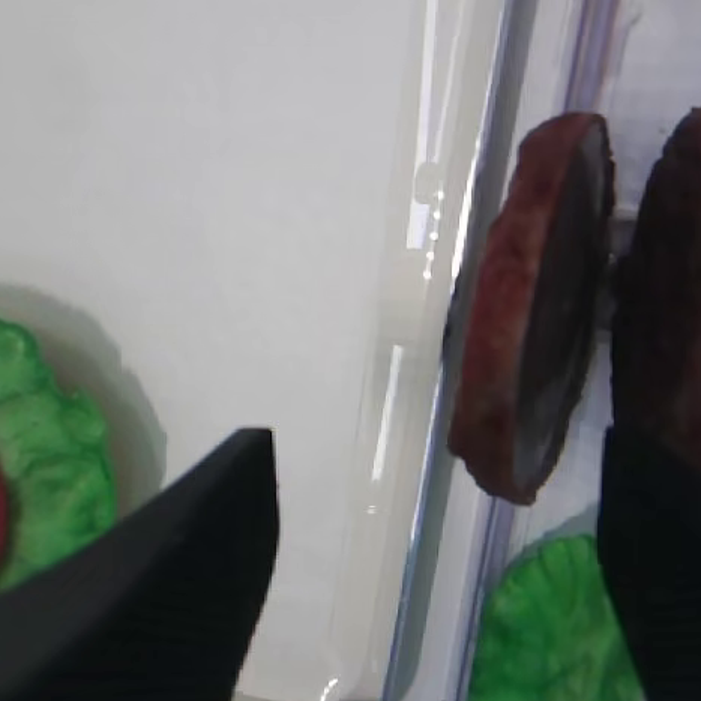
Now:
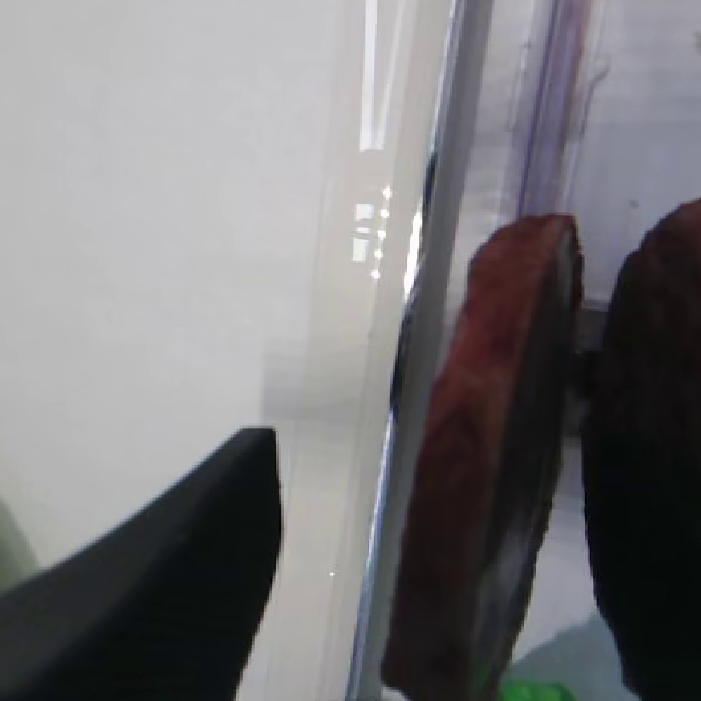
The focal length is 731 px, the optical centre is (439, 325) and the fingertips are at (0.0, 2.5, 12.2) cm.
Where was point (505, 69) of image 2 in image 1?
[553, 17]
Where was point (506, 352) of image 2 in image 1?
[545, 193]
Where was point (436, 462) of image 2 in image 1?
[491, 277]
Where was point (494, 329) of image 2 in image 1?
[537, 178]
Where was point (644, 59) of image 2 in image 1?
[672, 6]
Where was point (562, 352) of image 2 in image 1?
[595, 250]
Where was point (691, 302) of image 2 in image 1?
[692, 176]
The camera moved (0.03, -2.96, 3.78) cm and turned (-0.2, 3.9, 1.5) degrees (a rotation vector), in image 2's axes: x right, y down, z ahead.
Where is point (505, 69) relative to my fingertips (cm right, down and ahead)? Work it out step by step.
In image 1: (553, 17)
Lens distortion: small
With the camera's turn undone = (553, 17) rotated by (0.2, -3.9, -1.5) degrees = (495, 14)
Disparity in y = 14 - 69 = -55 px
Pixels from centre = 14 - 325 = -311 px
Depth = (focal length * move down - pixels from centre * move ahead) / disparity = (731 * (-2.96) - (-311) * 3.78) / (-55) = (-2163.76 - (-1175.58)) / (-55) = -988.18 / (-55) = 18.0 cm
Right of the camera = (x - centre x) * depth / focal length = (505 - 439) * 18.0 / 731 = 1.6 cm
Down from the camera = (y - centre y) * depth / focal length = (69 - 325) * 18.0 / 731 = -6.3 cm
Offset = (right, down, depth) - fingertips = (1.6, -6.3, 18.0) - (0.0, 2.5, 12.2) = (1.6, -8.8, 5.8) cm
Between the fingers? no
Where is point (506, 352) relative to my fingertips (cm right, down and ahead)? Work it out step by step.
In image 1: (545, 193)
Lens distortion: small
With the camera's turn undone = (545, 193) rotated by (0.2, -3.9, -1.5) degrees = (491, 189)
Disparity in y = 189 - 352 = -163 px
Pixels from centre = 189 - 325 = -136 px
Depth = (focal length * move down - pixels from centre * move ahead) / disparity = (731 * (-2.96) - (-136) * 3.78) / (-163) = (-2163.76 - (-514.08)) / (-163) = -1649.68 / (-163) = 10.1 cm
Right of the camera = (x - centre x) * depth / focal length = (506 - 439) * 10.1 / 731 = 0.9 cm
Down from the camera = (y - centre y) * depth / focal length = (352 - 325) * 10.1 / 731 = 0.4 cm
Offset = (right, down, depth) - fingertips = (0.9, 0.4, 10.1) - (0.0, 2.5, 12.2) = (0.9, -2.1, -2.1) cm
Between the fingers? no
